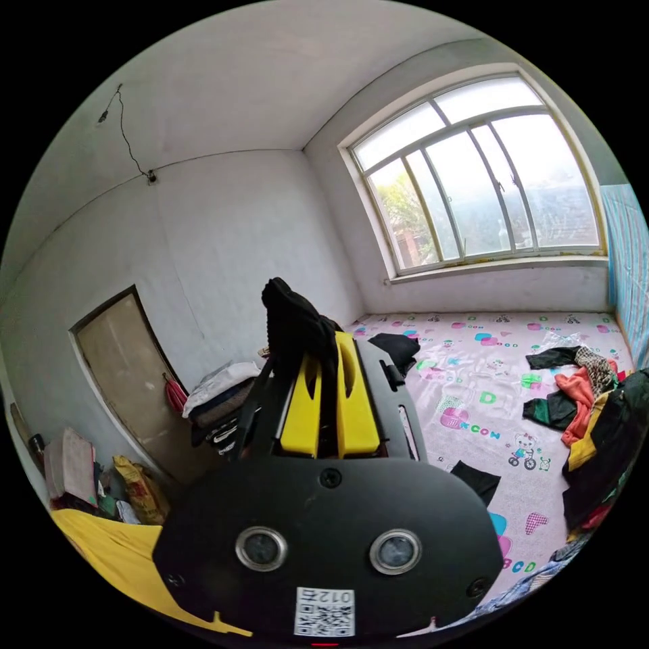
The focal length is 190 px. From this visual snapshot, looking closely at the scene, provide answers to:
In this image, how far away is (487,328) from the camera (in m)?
1.250

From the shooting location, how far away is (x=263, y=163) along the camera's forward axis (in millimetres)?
1748

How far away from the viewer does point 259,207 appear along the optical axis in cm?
179.2

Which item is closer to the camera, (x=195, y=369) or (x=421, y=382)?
(x=421, y=382)

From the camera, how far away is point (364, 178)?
1957mm

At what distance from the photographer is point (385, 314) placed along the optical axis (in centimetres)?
254.0

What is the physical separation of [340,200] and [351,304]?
4.795 ft

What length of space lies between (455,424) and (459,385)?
0.303 m

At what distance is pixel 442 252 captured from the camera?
1.796 metres

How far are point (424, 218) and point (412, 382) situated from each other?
181.8 centimetres

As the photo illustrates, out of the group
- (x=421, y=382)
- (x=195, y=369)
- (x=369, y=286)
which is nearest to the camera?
(x=421, y=382)

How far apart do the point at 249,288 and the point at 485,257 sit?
8.027 ft

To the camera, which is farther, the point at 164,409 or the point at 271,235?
the point at 271,235

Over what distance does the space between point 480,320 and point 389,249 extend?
55.14 inches

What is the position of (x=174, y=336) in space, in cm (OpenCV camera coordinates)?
(-134.2, 5.3, 140.0)

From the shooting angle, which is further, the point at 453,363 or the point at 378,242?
the point at 378,242

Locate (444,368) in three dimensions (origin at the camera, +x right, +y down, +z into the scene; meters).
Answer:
(0.815, 0.255, 1.097)

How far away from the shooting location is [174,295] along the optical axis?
138.7 cm

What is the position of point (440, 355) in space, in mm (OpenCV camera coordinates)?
(878, 188, 1243)

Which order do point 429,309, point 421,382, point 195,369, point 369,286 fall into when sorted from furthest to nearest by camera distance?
point 369,286 → point 429,309 → point 195,369 → point 421,382

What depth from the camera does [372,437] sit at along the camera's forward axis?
0.060 meters

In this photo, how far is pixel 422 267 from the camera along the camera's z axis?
79.83 inches

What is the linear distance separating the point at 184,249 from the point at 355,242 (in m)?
2.041
